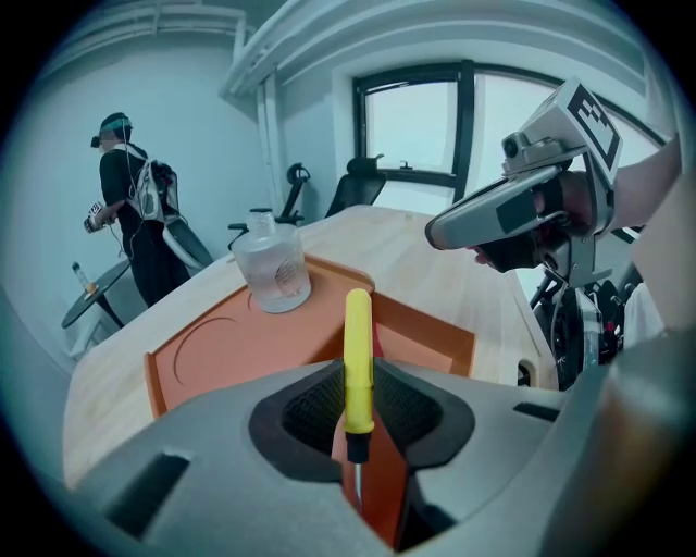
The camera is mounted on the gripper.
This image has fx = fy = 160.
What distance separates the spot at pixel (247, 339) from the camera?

0.133 m

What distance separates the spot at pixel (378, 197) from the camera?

1.462 m

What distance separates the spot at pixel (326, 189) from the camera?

1.414 m

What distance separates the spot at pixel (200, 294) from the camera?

0.299 m

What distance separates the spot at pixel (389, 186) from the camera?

1.344 m

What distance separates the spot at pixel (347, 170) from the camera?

1.181 m

